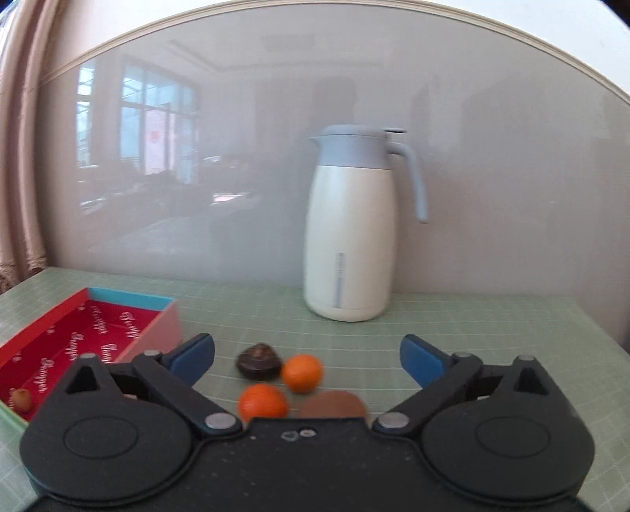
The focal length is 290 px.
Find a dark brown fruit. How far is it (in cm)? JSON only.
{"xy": [258, 361], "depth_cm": 27.9}
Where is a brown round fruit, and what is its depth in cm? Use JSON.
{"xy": [334, 405], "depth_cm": 20.6}
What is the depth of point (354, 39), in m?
0.377
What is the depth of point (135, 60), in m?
0.408
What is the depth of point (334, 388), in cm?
27.9
